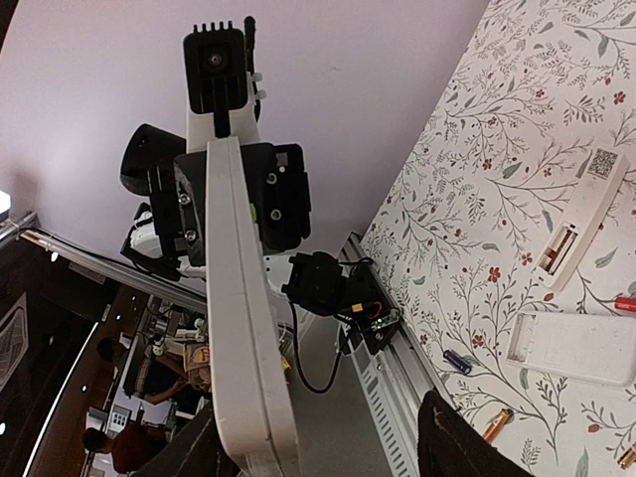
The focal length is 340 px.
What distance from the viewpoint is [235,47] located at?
0.17 m

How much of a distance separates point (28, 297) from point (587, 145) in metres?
4.63

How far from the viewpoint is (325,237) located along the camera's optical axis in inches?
29.69

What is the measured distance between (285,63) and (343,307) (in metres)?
0.46

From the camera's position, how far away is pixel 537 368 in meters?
0.24

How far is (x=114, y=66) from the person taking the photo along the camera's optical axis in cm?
52.3

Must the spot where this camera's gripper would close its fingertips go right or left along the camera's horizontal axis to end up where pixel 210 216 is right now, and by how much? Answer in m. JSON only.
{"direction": "left", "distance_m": 0.036}

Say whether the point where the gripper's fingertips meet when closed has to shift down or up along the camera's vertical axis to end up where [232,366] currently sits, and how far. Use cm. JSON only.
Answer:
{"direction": "up", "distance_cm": 2.6}

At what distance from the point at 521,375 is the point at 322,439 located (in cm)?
38.4

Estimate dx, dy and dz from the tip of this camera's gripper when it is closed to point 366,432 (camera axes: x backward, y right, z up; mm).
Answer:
(-336, 65, -229)

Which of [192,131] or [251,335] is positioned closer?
[251,335]

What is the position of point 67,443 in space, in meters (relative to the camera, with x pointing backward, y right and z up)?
(-3.104, -3.418, -2.796)

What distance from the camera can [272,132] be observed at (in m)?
0.64

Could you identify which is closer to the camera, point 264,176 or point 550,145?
point 264,176

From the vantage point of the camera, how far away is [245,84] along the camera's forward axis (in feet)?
0.60

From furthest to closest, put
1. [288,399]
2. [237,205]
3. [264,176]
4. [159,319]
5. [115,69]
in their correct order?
1. [159,319]
2. [115,69]
3. [264,176]
4. [237,205]
5. [288,399]

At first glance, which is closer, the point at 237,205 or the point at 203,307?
the point at 237,205

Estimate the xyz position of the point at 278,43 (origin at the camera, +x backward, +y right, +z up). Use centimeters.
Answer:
(-57.1, -7.8, 36.8)

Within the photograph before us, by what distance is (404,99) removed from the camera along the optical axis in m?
0.65

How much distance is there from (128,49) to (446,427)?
725 millimetres

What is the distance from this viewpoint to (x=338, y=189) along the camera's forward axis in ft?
2.34

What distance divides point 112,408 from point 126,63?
136.47 inches

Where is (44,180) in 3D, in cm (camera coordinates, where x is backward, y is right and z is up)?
(-57.8, -61.4, 12.6)

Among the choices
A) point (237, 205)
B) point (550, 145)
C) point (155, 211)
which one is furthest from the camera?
point (550, 145)

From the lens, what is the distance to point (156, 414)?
279.0 cm

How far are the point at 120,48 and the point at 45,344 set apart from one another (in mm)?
4719

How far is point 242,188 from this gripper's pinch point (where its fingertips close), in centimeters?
7.7
